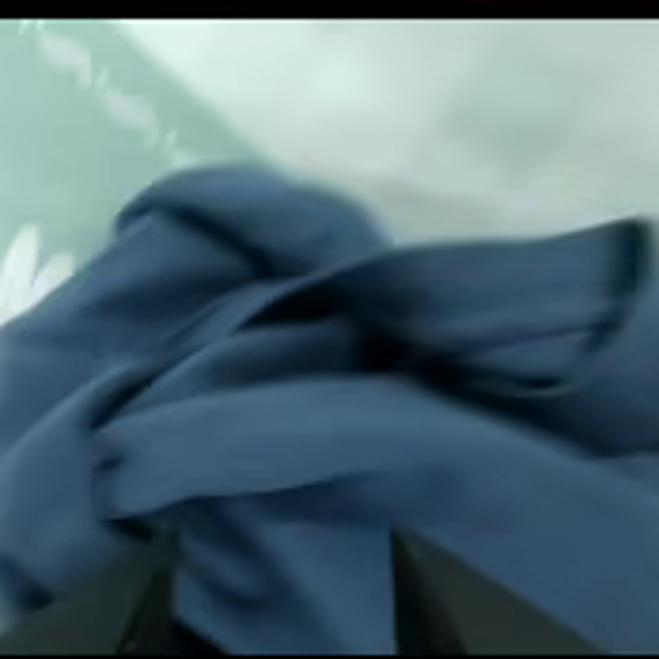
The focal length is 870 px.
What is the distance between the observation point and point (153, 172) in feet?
1.11

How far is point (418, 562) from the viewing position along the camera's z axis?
0.567 feet

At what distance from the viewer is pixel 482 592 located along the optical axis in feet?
0.51

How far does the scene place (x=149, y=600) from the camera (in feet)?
0.52

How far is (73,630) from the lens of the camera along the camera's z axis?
134mm

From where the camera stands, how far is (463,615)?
14.8 cm

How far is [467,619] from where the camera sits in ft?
0.48
